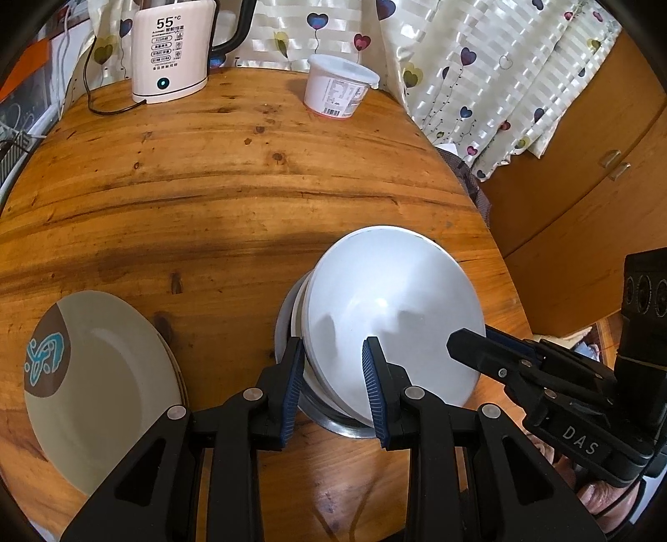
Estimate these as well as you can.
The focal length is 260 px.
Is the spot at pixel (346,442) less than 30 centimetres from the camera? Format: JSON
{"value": true}
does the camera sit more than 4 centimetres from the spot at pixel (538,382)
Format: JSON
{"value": true}
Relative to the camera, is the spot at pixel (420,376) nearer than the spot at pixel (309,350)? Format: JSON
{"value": false}
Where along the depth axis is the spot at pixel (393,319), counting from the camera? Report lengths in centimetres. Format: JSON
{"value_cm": 17.4}
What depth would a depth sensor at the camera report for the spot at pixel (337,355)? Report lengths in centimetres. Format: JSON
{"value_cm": 14.3}
